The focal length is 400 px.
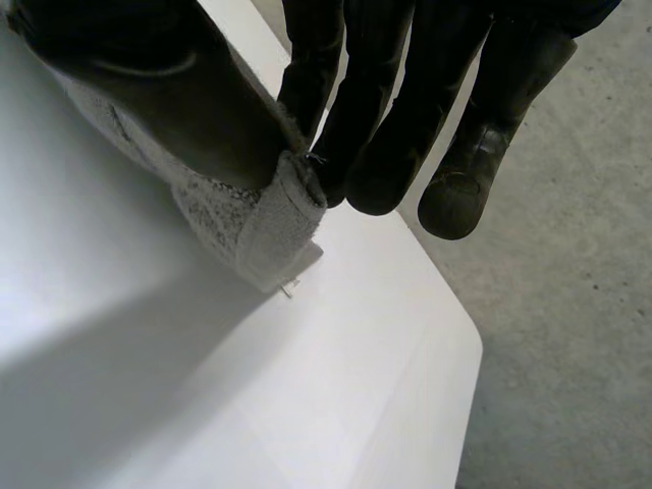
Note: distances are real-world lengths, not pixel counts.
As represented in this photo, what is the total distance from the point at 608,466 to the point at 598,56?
707 mm

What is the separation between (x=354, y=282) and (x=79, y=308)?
12.68 inches

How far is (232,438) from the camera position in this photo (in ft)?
0.921

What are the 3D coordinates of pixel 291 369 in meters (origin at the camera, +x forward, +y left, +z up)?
(0.356, 0.027, -0.114)

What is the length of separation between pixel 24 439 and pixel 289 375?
0.193 meters

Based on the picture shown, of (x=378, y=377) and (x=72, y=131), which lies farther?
(x=378, y=377)

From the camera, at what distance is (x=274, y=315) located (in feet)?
1.231

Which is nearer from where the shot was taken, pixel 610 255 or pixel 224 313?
pixel 224 313

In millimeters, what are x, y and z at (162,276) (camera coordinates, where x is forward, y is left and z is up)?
(307, 123, -27)

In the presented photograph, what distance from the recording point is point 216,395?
0.948 ft

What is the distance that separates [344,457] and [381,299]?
23.0 centimetres

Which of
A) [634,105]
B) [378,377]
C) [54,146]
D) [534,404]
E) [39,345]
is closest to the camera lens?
[39,345]

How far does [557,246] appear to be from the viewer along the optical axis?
26.33 inches

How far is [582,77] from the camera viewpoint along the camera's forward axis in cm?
59.3

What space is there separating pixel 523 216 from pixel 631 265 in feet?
0.575

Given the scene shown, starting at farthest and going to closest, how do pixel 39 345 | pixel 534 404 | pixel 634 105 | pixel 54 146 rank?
1. pixel 534 404
2. pixel 634 105
3. pixel 54 146
4. pixel 39 345

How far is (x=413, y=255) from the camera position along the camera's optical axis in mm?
715

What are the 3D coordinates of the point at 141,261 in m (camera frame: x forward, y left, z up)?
(0.299, 0.135, -0.015)

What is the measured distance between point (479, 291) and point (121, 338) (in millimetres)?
648

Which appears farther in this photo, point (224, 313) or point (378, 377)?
point (378, 377)

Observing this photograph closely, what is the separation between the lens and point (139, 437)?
0.238m

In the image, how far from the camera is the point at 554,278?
0.683 m

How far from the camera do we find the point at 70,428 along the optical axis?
0.216 m
